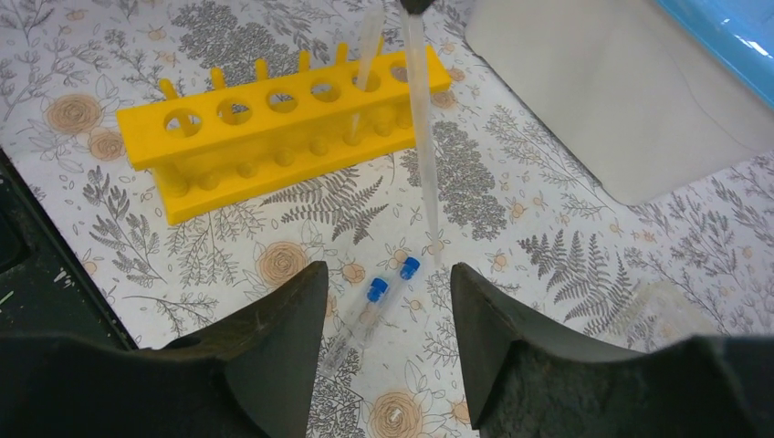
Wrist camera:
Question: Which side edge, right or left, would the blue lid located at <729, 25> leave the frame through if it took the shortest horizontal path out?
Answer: right

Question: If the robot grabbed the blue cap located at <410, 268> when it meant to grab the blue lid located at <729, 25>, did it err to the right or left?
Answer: left

